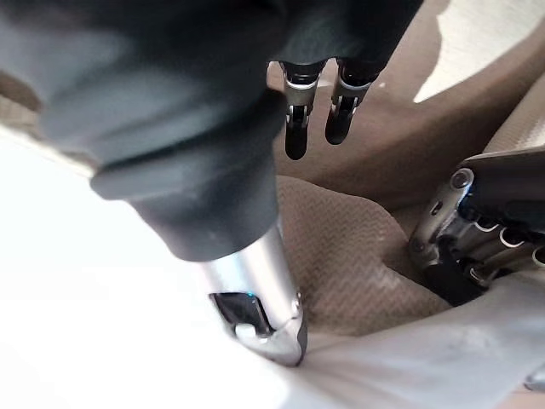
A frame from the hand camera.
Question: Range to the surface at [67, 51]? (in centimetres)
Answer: 7.3 cm

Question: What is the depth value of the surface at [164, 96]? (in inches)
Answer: 2.5 in

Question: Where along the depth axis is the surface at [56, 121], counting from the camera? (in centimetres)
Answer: 8.1 cm

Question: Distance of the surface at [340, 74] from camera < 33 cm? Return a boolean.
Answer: True

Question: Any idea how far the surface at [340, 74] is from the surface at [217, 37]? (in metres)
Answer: 0.096 m

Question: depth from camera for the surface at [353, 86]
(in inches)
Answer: 5.4 in

